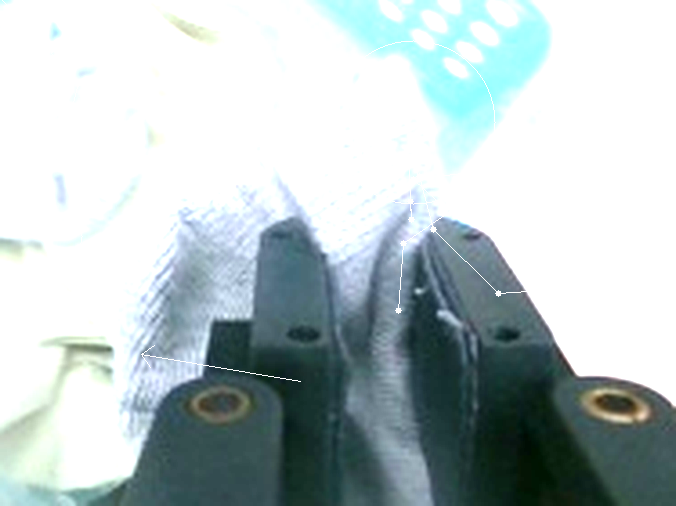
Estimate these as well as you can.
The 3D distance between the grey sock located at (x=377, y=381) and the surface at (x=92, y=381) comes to 164 mm.
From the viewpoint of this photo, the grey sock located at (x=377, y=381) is 120 mm away.
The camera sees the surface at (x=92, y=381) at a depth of 257 mm.
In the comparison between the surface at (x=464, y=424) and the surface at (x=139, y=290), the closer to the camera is the surface at (x=464, y=424).
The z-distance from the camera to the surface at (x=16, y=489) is 229 mm.
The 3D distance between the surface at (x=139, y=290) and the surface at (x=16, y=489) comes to 135 mm.
